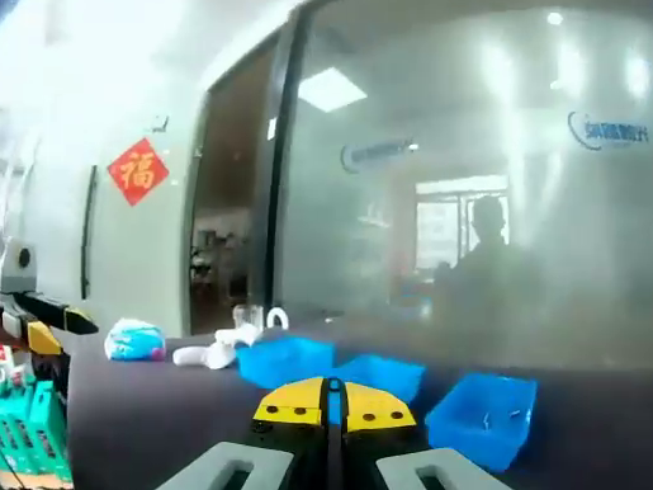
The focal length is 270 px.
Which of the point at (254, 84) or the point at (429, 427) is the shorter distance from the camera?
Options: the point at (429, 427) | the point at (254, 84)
the point at (429, 427)
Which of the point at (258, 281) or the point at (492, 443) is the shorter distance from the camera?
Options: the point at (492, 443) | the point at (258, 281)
the point at (492, 443)
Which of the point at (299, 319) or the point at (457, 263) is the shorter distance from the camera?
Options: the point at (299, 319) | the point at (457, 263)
the point at (457, 263)
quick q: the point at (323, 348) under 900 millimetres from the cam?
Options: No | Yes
Yes
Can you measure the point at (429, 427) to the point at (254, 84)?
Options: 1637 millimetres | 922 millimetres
1637 millimetres
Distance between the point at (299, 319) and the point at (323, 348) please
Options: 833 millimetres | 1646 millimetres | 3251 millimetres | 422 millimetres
422 millimetres
